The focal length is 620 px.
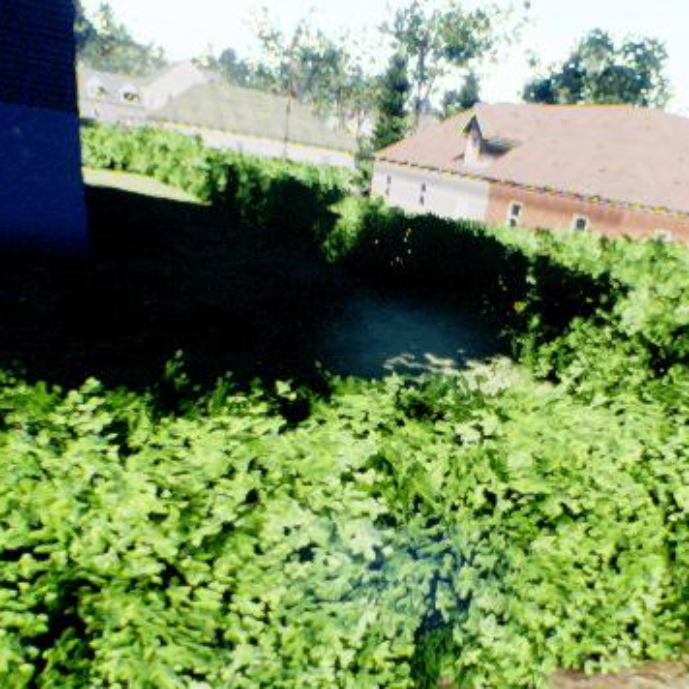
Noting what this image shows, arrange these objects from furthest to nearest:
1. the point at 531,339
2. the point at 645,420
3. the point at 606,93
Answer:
1. the point at 606,93
2. the point at 531,339
3. the point at 645,420

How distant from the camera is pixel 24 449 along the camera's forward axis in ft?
12.1

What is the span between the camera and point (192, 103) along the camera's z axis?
7247 cm

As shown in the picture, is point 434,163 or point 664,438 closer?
point 664,438

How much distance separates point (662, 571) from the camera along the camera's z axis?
4539 millimetres

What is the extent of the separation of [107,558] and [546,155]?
34812 mm

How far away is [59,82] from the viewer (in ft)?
56.1

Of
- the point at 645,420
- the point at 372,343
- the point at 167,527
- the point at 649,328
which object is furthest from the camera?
the point at 372,343

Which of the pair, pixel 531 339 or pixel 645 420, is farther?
pixel 531 339

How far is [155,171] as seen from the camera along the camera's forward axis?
4282 centimetres

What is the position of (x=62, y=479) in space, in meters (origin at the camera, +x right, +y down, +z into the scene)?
(-1.26, 0.63, 2.88)

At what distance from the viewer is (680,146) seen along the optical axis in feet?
102

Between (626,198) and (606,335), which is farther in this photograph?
(626,198)

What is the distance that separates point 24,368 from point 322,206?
19964 millimetres

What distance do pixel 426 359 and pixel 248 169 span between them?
1926 centimetres

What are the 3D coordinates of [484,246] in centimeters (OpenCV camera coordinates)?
(334, -220, 1483)

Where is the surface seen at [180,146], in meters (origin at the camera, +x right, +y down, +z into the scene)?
(-9.01, -10.79, 38.57)

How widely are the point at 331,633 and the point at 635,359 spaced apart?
8252 millimetres

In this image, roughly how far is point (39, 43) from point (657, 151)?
83.9 feet

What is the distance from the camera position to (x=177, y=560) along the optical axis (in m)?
3.24

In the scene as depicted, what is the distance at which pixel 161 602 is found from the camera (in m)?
3.19

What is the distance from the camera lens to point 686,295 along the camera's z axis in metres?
24.5

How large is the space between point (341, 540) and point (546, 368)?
956 cm
